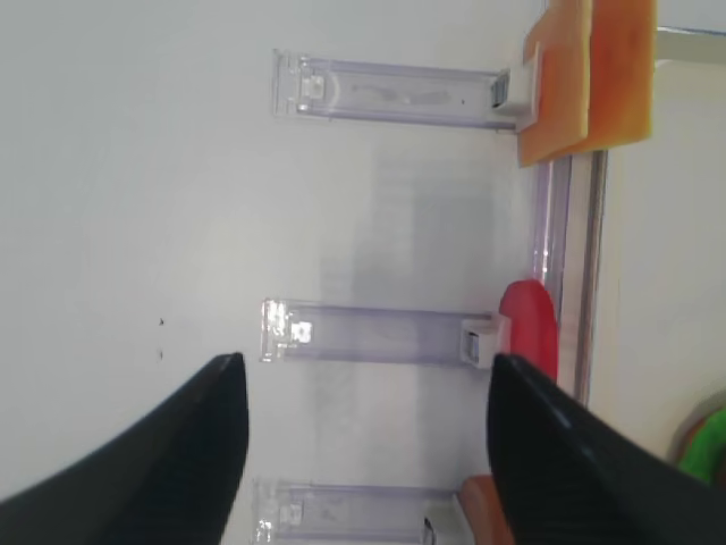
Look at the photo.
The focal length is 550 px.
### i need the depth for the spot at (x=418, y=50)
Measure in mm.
It's 347 millimetres away.

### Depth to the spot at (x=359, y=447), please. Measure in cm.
35.6 centimetres.

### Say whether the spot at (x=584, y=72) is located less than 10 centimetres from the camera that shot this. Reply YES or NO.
NO.

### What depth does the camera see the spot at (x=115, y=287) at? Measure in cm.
About 34.4 centimetres from the camera.

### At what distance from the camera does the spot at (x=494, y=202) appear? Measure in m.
Maybe 0.354 metres.

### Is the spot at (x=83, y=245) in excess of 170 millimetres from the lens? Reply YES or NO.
YES.

